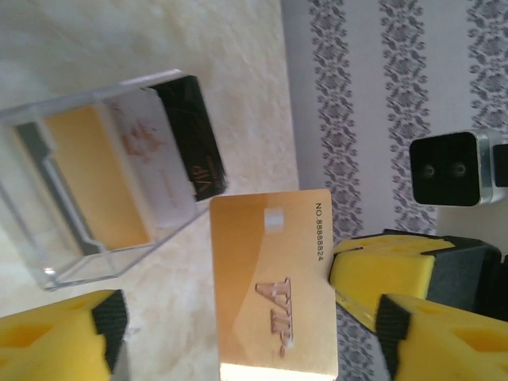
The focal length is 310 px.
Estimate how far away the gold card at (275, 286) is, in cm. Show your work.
Physical size ≈ 4.8 cm
Edges: (215, 289), (328, 284)
Size in pixels = √((328 - 215)² + (289 - 284)²) = 113 px
Distance = focal length × physical size / size in pixels = 310 × 4.8 / 113 = 13.2 cm
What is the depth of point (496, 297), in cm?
14.9
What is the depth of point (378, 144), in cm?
60.8
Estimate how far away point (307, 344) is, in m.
0.133
